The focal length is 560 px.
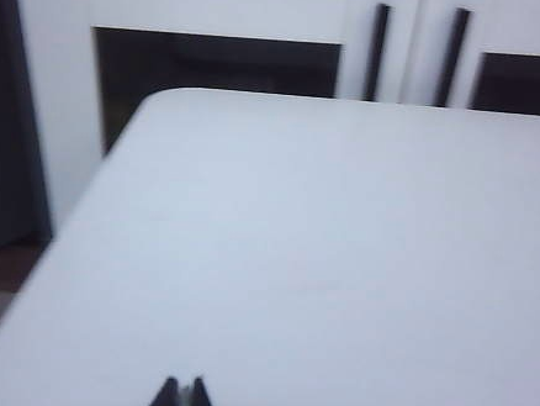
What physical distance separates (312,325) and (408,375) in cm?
5.1

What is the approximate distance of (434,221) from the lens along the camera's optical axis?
1.257 feet

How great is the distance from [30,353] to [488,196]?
0.32 meters

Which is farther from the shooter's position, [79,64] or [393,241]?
[79,64]

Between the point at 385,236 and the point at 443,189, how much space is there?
84 mm

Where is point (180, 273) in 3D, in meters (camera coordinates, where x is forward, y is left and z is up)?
(0.318, 0.051, -0.040)

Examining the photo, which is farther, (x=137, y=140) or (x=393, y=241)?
(x=137, y=140)

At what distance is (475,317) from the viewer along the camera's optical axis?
1.001ft

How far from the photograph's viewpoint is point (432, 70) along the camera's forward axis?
58.7 centimetres

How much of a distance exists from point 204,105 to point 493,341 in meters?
0.33

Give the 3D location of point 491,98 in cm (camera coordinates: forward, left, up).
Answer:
(60.6, -23.4, 11.2)

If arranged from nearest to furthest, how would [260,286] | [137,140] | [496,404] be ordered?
[496,404]
[260,286]
[137,140]

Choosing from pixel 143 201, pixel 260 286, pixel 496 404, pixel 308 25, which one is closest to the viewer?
pixel 496 404

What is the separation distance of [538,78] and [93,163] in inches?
19.64

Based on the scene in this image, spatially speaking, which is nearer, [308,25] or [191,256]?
[191,256]

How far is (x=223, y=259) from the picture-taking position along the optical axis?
1.085 feet

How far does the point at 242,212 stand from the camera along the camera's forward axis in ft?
1.23

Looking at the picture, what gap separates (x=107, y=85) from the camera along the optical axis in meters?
0.60

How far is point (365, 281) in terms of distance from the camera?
1.062ft

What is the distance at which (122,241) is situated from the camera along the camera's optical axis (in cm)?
33.9

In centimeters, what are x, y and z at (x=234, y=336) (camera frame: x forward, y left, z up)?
(28.0, 1.8, -6.6)

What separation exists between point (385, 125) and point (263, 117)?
0.11 m

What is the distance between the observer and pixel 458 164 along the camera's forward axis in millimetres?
457
